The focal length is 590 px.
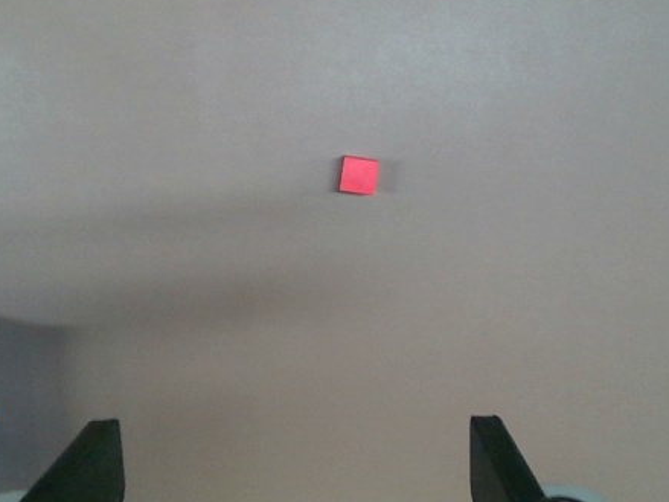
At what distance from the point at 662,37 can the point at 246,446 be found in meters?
0.640

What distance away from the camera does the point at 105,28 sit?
1.952 feet

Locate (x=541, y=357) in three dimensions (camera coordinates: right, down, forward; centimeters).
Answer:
(23.5, 12.0, 67.5)

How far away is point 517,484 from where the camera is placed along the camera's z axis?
0.118 metres

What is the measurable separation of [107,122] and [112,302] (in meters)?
0.199

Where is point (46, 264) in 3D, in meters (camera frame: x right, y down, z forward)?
(-0.319, 0.015, 0.654)

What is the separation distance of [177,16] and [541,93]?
388 millimetres

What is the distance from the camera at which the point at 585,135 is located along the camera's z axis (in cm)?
61.7

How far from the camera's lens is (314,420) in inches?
27.32

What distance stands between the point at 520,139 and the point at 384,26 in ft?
0.610

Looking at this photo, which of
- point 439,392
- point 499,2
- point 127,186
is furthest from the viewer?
point 439,392

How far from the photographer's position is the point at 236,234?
2.113ft

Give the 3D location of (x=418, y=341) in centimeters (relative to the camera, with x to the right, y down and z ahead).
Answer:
(9.4, 10.0, 67.1)

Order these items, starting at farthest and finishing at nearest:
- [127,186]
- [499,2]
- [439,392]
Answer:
[439,392]
[127,186]
[499,2]

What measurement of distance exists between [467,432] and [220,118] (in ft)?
1.481

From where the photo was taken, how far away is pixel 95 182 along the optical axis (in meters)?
0.632

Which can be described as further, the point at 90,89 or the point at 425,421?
the point at 425,421

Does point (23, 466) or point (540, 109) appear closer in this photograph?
point (540, 109)

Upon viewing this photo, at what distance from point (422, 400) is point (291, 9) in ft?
1.485

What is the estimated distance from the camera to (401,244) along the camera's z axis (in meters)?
0.646

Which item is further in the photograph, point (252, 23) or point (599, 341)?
point (599, 341)

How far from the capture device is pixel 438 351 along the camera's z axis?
67.4 cm

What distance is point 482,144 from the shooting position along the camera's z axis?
0.620 metres
